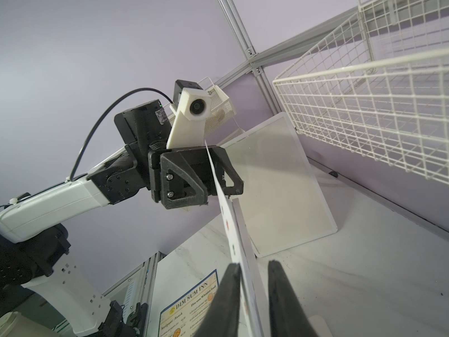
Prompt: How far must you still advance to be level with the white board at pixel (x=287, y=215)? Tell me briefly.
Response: Something like 31.3 centimetres.

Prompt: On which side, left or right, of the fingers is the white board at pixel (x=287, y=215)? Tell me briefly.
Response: Easy: right.

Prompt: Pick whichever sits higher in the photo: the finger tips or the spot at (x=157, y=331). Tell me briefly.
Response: The finger tips are higher in the photo.

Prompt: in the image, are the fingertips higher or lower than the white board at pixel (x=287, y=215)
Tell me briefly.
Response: In the image, the fingertips appear lower than the white board at pixel (x=287, y=215).

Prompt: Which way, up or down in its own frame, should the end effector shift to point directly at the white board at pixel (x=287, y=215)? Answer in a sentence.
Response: Move the gripper down.

